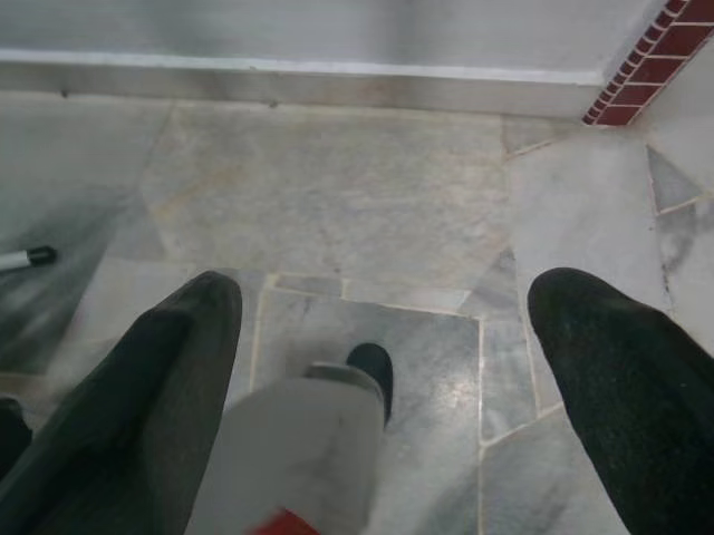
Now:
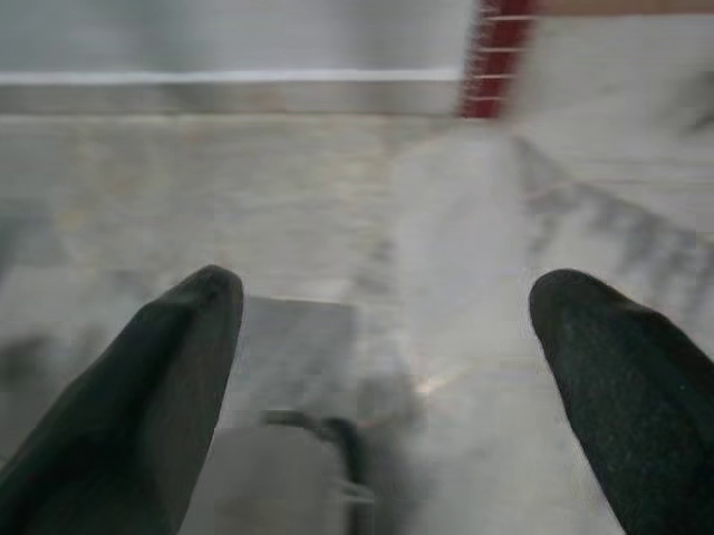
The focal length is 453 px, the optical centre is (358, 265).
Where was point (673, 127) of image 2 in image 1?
out of view
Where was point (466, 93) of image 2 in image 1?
[604, 98]
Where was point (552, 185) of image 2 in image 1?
[686, 201]
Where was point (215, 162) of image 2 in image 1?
[320, 157]
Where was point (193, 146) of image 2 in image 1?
[295, 139]
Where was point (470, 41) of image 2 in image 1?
[631, 46]
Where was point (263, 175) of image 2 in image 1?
[372, 174]
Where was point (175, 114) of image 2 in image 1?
[276, 103]
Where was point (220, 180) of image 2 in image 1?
[325, 176]
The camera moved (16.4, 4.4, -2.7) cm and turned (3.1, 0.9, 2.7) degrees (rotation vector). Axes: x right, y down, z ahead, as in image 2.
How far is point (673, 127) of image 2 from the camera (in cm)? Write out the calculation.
Same point in image 1: out of view, so can't triangulate
Estimated depth ≈ 75.5 cm
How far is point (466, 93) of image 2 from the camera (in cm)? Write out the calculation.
Same point in image 1: (604, 98)
Lens distortion: small
With the camera's turn undone = (604, 98) rotated by (-3.1, -0.9, -2.7) degrees = (583, 116)
Shift in x = 583 − 466 = 117 px
Pixels from centre = 583 − 358 = 225 px
Depth = (focal length × move right − pixels from centre × move ahead) / shift = (453 × 16.4 − 225 × (-2.7)) / 117 = (7429.2 − (-607.5)) / 117 = 8036.7 / 117 = 68.7 cm
